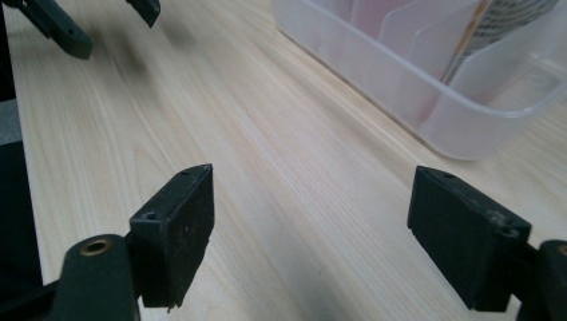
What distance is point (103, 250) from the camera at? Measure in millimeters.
Estimated at 61 millimeters.
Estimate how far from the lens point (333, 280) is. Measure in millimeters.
143 millimeters, roughly.
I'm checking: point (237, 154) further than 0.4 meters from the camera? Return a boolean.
False
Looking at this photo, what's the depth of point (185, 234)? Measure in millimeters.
I'd estimate 73 millimeters.
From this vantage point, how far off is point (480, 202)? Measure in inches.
2.8 inches from the camera.
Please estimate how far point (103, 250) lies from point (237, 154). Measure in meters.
I get 0.134 meters.
